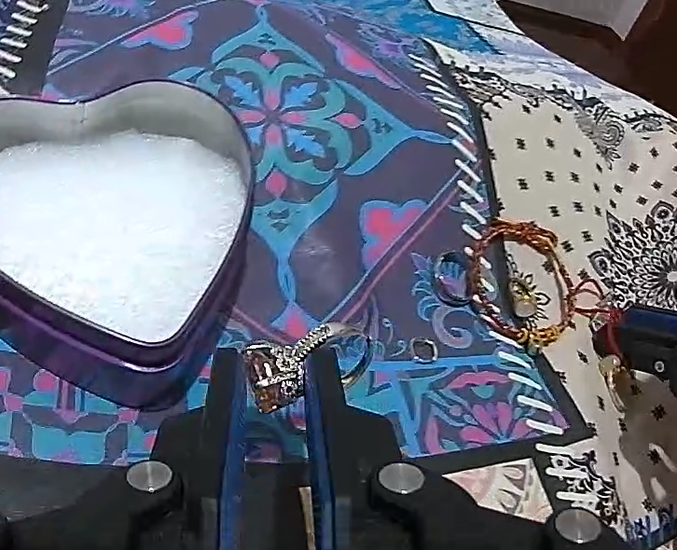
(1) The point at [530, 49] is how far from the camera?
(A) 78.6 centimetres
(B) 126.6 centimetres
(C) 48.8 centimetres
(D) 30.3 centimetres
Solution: C
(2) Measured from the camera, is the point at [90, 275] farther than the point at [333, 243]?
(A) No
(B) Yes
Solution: A
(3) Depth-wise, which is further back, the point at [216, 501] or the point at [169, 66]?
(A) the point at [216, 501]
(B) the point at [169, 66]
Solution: B
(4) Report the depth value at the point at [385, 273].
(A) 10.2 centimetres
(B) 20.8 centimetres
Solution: B
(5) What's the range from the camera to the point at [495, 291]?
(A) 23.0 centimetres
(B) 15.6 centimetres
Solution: A
